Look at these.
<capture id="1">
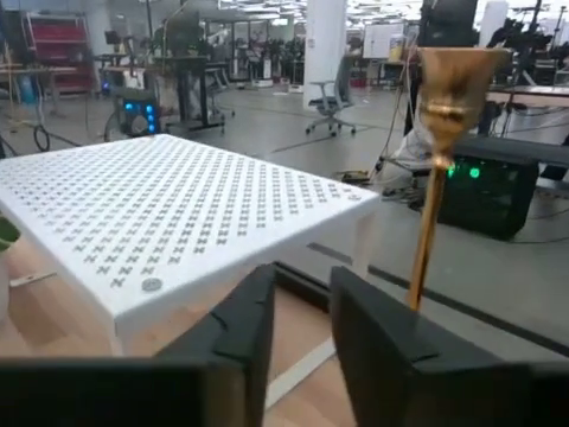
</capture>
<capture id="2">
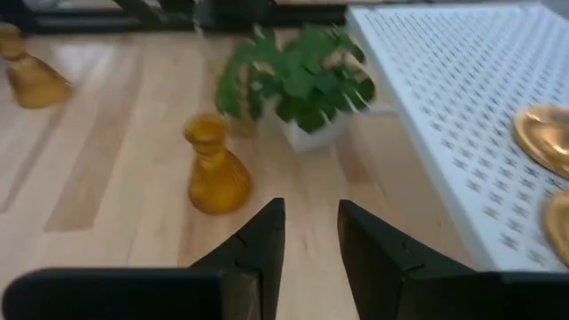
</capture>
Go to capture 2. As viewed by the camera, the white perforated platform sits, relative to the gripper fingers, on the right.
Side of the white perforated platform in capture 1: left.
